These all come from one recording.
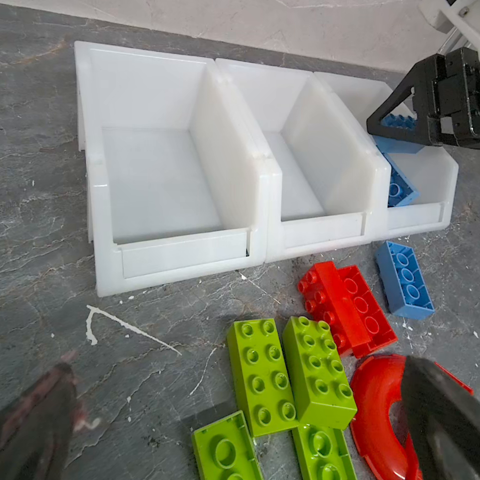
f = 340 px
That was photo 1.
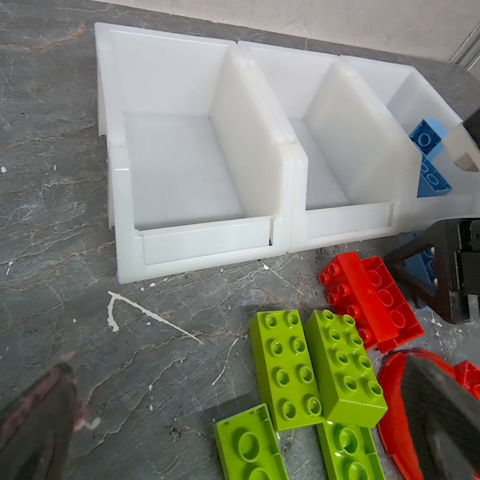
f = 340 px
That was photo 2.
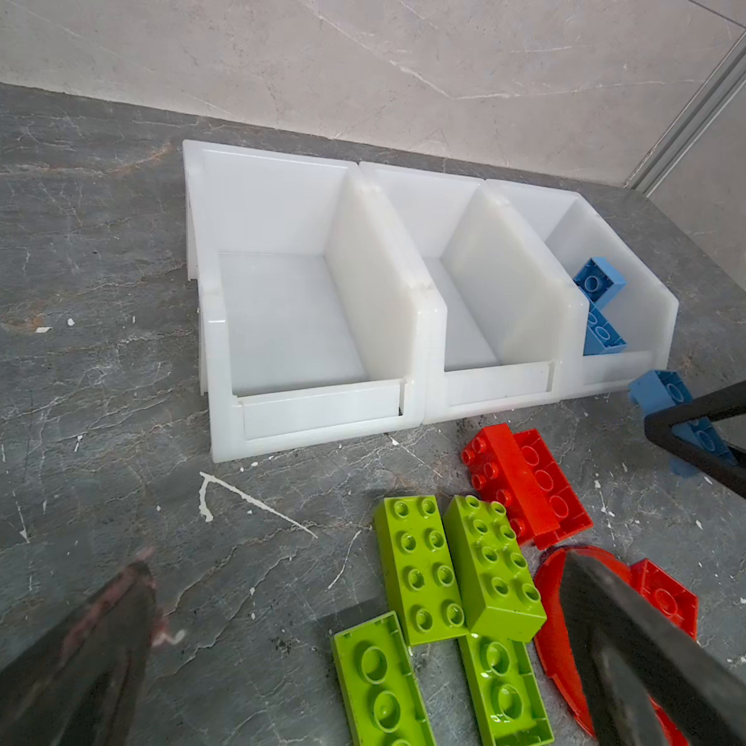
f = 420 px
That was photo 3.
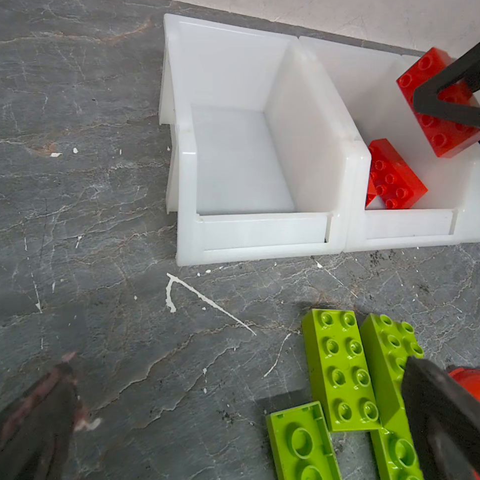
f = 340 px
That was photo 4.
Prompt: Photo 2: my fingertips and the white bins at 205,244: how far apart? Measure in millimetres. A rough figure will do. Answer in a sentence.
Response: The Euclidean distance from the gripper fingertips to the white bins at 205,244 is 132 millimeters.

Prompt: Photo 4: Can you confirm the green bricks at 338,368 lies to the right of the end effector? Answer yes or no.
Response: Yes.

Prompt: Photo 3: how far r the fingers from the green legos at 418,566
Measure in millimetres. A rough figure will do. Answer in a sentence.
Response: From the fingertips, the distance to the green legos at 418,566 comes to 127 millimeters.

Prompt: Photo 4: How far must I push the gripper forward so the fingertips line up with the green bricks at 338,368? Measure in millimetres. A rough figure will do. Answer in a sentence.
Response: Along where the gripper points, the separation between its tips and the green bricks at 338,368 is 75 millimeters.

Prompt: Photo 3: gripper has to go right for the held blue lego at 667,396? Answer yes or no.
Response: Yes.

